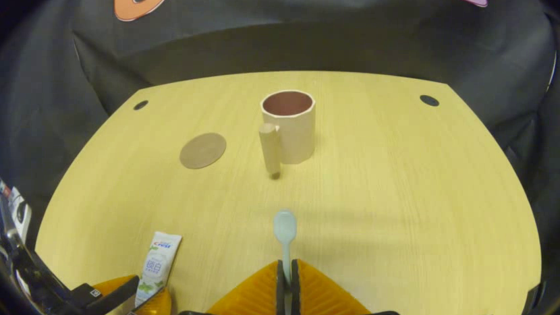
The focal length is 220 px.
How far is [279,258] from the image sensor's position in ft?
0.770

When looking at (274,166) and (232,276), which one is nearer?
(232,276)

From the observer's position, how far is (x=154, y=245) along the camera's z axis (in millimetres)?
251

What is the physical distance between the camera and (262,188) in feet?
1.038

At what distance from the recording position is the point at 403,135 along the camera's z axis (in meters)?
0.373

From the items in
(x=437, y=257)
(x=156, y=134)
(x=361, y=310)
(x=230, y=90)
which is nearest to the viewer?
(x=361, y=310)

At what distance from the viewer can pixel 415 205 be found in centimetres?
26.4

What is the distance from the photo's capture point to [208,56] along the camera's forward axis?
582 millimetres

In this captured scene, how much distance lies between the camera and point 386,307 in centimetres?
17.0

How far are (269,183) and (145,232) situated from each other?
0.211 m

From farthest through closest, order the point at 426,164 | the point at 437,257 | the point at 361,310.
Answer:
the point at 426,164 > the point at 437,257 > the point at 361,310

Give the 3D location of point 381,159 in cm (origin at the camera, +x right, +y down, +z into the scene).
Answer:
(16.4, 0.0, 33.5)

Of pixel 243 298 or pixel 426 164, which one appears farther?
pixel 426 164

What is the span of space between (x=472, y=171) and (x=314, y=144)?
301 mm

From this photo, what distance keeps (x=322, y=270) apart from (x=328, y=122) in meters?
0.301

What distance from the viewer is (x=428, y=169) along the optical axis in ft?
1.007

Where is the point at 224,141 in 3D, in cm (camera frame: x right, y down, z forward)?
(-10.3, -3.5, 40.5)

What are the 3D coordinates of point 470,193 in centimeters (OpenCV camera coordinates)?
(31.1, 5.3, 26.0)

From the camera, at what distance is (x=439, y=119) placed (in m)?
0.404

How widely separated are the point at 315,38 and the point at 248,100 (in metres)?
0.258

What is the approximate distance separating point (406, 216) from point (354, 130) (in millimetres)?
204

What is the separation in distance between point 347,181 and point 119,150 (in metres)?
0.510

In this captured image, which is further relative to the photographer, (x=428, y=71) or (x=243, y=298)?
(x=428, y=71)
